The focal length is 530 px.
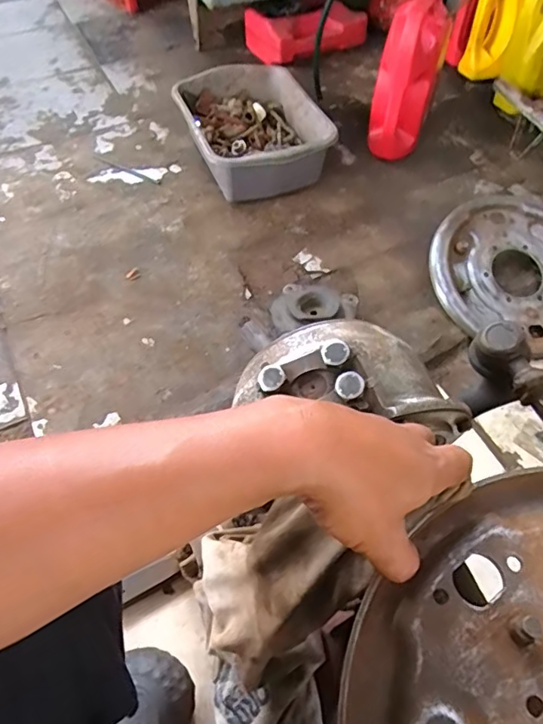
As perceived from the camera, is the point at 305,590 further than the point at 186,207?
No

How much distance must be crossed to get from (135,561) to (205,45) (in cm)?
132.0

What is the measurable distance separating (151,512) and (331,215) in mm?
853

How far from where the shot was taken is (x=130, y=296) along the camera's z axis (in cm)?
88.4

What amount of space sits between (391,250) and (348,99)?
47.2 cm

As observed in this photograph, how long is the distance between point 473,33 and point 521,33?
0.114 metres

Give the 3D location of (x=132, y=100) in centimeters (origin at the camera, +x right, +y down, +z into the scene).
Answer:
(-31.1, -58.5, 117.5)

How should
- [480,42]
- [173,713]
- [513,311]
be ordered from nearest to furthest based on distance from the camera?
[173,713] < [513,311] < [480,42]

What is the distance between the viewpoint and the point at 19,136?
108.6 cm

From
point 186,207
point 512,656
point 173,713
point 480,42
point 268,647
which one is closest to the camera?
point 512,656

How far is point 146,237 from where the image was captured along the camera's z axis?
37.76 inches

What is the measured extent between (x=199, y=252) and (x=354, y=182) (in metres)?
0.348

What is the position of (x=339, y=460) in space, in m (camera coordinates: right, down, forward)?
(0.032, 0.046, 0.245)

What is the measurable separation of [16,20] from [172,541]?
1.485 metres

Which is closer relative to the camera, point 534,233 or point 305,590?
point 305,590

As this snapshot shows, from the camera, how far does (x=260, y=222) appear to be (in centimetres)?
98.1

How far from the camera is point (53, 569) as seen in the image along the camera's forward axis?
217mm

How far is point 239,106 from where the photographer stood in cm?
103.8

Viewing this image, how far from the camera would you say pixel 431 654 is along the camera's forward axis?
288 millimetres

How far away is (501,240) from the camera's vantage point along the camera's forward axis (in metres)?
0.883

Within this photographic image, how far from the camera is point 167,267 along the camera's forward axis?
36.40 inches

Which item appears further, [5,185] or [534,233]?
[5,185]

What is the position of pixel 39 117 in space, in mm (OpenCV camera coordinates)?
(-494, -521, 1118)
